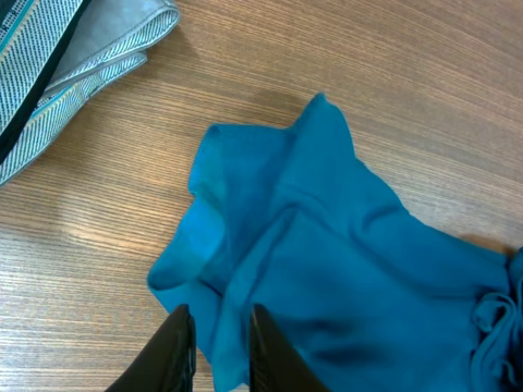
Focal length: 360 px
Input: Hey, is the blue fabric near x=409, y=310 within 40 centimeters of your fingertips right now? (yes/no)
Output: yes
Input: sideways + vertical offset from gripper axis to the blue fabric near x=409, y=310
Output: 16.7 centimeters to the right and 15.9 centimeters down
